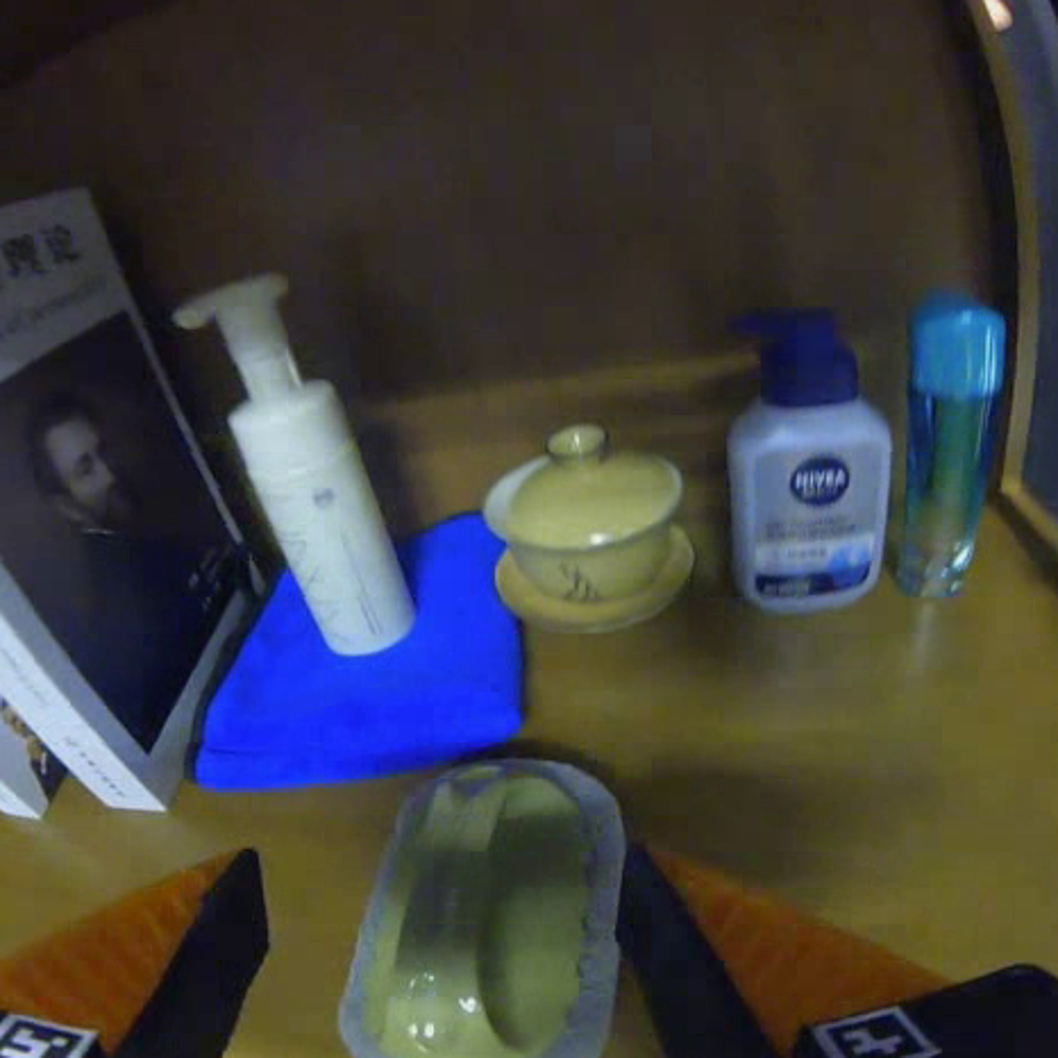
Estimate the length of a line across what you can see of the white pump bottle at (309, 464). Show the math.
Real size ≈ 4.3 cm
Edges: (250, 491), (354, 445)
Size in pixels = sqrt((354 - 250)^2 + (491 - 445)^2) = 114 px
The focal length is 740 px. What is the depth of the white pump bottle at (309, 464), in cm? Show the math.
Distance = focal length * real size / size in pixels = 740 * 4.3 / 114 = 27.9 cm
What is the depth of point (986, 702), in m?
0.21
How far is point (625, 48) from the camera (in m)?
0.22
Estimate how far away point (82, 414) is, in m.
0.26
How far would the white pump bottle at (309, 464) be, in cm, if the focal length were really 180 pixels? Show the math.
Distance = focal length * real size / size in pixels = 180 * 4.3 / 114 = 6.8 cm
